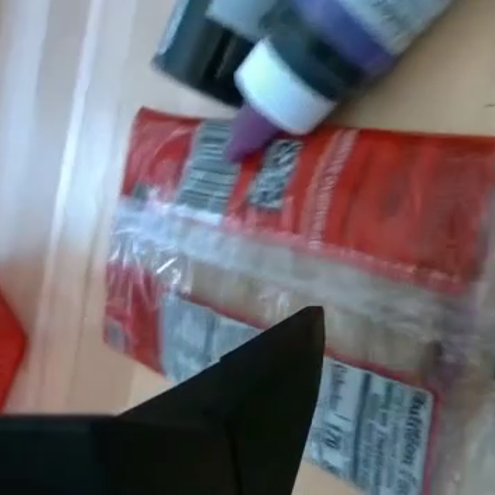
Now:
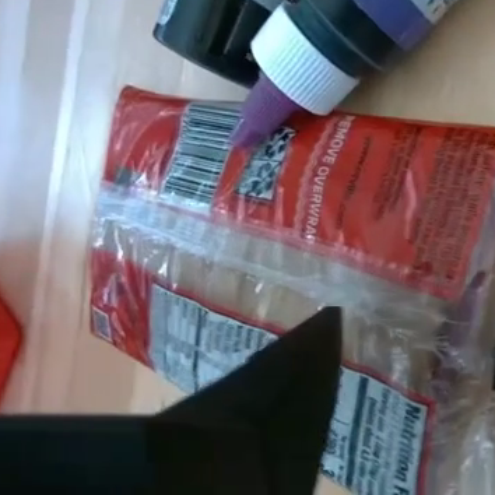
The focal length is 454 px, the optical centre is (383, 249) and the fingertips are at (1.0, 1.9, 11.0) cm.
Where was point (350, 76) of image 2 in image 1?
[329, 98]
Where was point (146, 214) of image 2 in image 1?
[160, 226]
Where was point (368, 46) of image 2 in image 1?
[343, 73]
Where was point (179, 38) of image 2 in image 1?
[178, 67]
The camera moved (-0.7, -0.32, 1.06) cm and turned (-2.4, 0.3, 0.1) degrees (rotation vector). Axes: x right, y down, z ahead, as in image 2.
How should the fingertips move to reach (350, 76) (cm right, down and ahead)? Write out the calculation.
In image 1: (329, 98)
Lens distortion: small
With the camera's turn undone = (329, 98) rotated by (2.4, -0.3, -0.1) degrees = (325, 77)
Shift in x = 325 − 350 = -25 px
Pixels from centre = 325 − 383 = -58 px
Depth = (focal length × move right − pixels from centre × move ahead) / shift = (454 × (-0.7) − (-58) × 1.06) / (-25) = (-317.8 − (-61.48)) / (-25) = -256.32 / (-25) = 10.3 cm
Right of the camera = (x − centre x) × depth / focal length = (350 − 383) × 10.3 / 454 = -0.7 cm
Down from the camera = (y − centre y) × depth / focal length = (76 − 249) × 10.3 / 454 = -3.9 cm
From the fingertips = (right, down, depth) − fingertips = (-0.7, -3.9, 10.3) − (1.0, 1.9, 11.0) = (-1.7, -5.8, -0.7) cm
Would closing now pinch that exact spot? no
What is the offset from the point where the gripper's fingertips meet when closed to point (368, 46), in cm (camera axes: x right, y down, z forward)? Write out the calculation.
In image 1: (343, 73)
Lens distortion: small
With the camera's turn undone = (343, 73) rotated by (2.4, -0.3, -0.1) degrees = (340, 51)
Shift in x = 340 − 368 = -28 px
Pixels from centre = 340 − 383 = -43 px
Depth = (focal length × move right − pixels from centre × move ahead) / shift = (454 × (-0.7) − (-43) × 1.06) / (-28) = (-317.8 − (-45.58)) / (-28) = -272.22 / (-28) = 9.7 cm
Right of the camera = (x − centre x) × depth / focal length = (368 − 383) × 9.7 / 454 = -0.3 cm
Down from the camera = (y − centre y) × depth / focal length = (46 − 249) × 9.7 / 454 = -4.3 cm
From the fingertips = (right, down, depth) − fingertips = (-0.3, -4.3, 9.7) − (1.0, 1.9, 11.0) = (-1.3, -6.2, -1.3) cm
Would closing now pinch that exact spot? no
